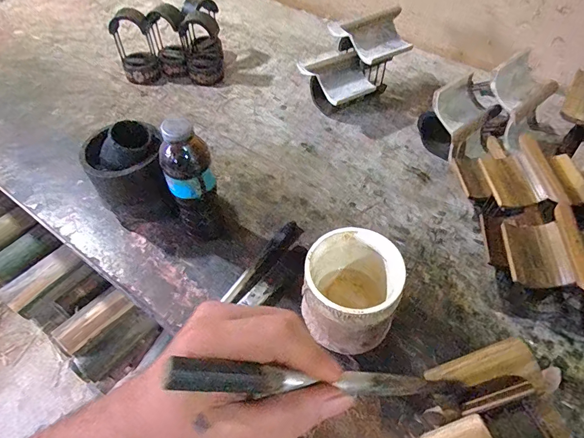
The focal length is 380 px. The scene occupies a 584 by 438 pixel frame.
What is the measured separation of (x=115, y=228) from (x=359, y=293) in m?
0.351

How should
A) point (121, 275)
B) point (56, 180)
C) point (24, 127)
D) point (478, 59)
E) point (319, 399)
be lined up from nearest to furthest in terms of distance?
point (319, 399) → point (121, 275) → point (56, 180) → point (24, 127) → point (478, 59)

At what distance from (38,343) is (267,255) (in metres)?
0.812

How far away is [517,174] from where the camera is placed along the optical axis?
0.446 metres

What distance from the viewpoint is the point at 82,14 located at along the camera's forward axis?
872 millimetres

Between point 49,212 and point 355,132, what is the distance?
49.9cm

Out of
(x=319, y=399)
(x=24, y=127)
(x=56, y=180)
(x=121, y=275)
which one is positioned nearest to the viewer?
(x=319, y=399)

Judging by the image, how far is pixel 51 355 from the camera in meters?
0.960

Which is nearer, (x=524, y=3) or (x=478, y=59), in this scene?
(x=524, y=3)

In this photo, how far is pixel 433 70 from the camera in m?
0.749

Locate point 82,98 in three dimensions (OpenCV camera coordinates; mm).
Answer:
(-384, -221, 688)

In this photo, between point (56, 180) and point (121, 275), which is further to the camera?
point (56, 180)

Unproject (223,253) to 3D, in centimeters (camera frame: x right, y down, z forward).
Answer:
(-9.3, 4.7, 50.8)

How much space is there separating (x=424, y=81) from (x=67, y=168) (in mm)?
658

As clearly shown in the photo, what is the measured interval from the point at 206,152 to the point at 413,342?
321 mm

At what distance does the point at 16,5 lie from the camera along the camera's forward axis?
0.968 m

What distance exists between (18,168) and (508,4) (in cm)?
87.7

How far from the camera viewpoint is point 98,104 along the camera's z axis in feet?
2.237

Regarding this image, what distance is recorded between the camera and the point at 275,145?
0.636 metres

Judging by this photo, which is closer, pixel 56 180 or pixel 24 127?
pixel 56 180

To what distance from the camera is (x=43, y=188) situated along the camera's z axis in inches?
22.97

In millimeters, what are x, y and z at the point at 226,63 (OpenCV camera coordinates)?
(-135, -321, 774)

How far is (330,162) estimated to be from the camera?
2.007 feet
